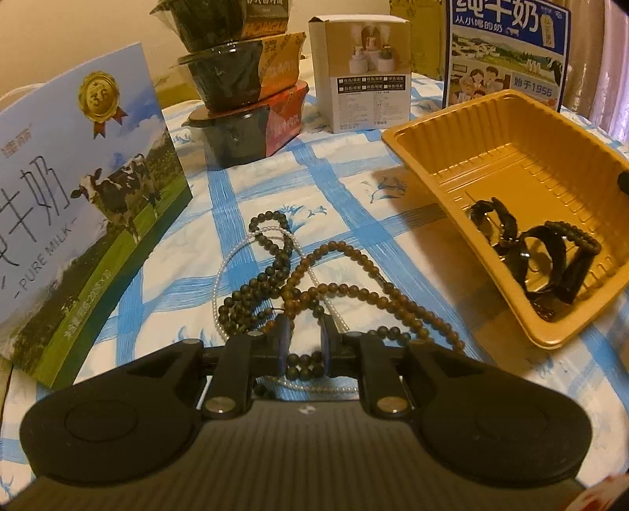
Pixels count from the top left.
Input: Give me the difference in range between pixel column 271, row 199 and pixel column 249, row 299, the first being farther. I need it in centimeters.
Output: around 10.7 cm
Input: From the camera, how far is pixel column 169, row 230? I need it in centimeters.
Output: around 30.2 cm
Input: Where along the depth axis is pixel column 297, row 378, counting from the camera? I need it in centimeters.
Output: around 17.5 cm
